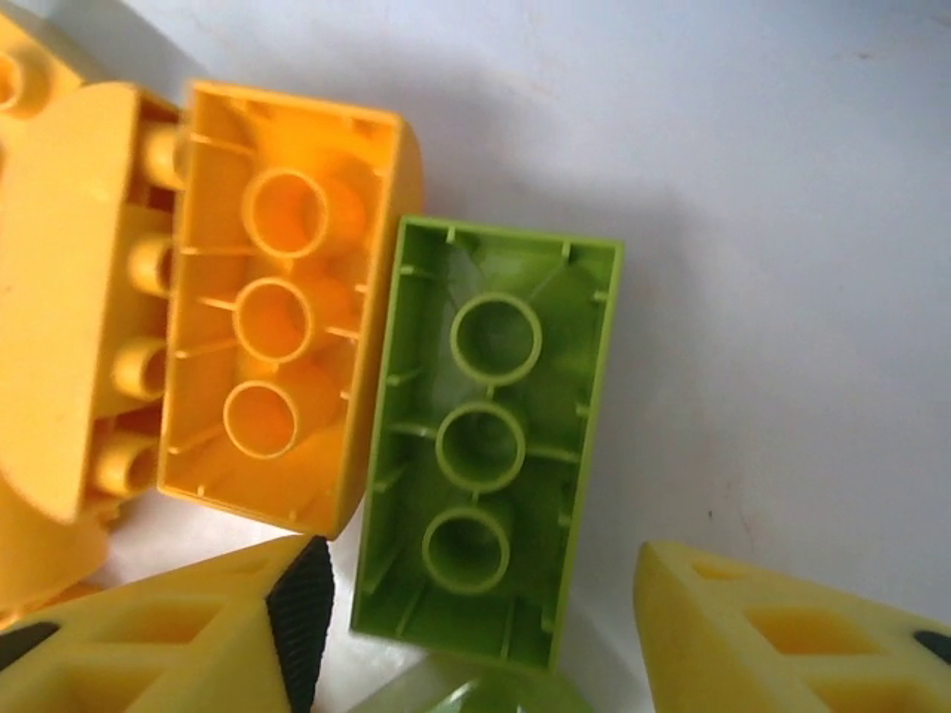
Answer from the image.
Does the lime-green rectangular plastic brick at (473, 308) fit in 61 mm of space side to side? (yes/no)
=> Yes.
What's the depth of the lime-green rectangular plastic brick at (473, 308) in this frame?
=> 83 mm.
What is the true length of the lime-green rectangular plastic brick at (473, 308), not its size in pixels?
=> 64 mm.
